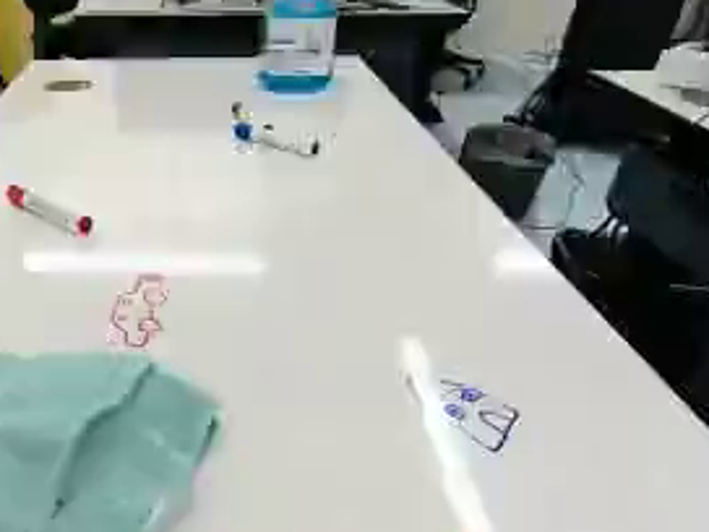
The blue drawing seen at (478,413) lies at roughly 39.4 centimeters from the camera.
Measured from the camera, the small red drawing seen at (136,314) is 44.2 centimeters away.
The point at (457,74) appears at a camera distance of 515.2 centimeters.
